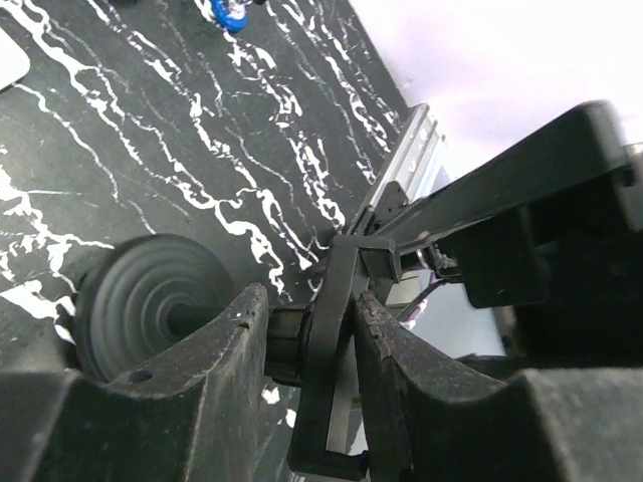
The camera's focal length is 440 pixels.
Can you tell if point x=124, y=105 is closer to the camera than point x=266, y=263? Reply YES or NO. YES
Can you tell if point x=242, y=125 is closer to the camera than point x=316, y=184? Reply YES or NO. YES
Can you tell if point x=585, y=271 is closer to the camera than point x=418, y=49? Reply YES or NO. YES
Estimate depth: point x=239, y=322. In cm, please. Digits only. 10.6
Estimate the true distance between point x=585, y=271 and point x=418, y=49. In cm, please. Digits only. 54.9
